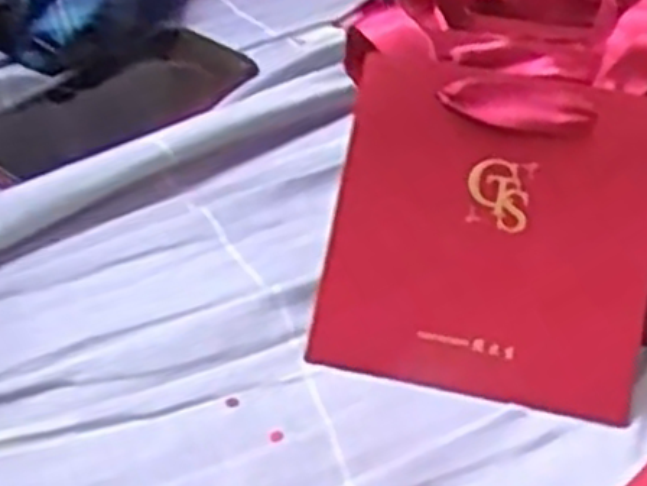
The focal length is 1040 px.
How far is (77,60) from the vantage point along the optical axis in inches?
24.19

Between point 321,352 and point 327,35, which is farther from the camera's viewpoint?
point 327,35

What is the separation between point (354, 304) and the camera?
0.459 metres

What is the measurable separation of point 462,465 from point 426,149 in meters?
0.139

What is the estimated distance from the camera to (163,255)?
50.2cm

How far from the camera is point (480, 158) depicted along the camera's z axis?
0.455 metres

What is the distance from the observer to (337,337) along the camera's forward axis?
0.457 meters

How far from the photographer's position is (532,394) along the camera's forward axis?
442 mm

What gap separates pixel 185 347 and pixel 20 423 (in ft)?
0.246

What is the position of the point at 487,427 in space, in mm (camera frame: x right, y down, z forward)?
(68, 77, 430)

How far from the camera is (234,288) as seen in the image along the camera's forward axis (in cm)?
49.0

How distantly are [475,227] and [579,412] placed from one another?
0.091 metres

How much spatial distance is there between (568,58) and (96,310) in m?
0.244

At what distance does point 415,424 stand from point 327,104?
0.727 ft

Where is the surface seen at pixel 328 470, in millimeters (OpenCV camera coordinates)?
(2, 90, 413)

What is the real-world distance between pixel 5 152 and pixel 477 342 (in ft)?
0.998

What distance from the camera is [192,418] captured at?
17.09 inches

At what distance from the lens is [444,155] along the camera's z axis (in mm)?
458

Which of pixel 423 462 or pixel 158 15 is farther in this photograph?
pixel 158 15

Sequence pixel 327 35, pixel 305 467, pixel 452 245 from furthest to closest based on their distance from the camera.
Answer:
pixel 327 35 > pixel 452 245 > pixel 305 467

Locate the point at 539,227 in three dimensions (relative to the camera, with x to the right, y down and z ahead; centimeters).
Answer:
(9.4, -0.7, 44.8)

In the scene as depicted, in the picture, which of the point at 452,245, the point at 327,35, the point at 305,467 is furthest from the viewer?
the point at 327,35

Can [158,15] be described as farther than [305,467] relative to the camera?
Yes
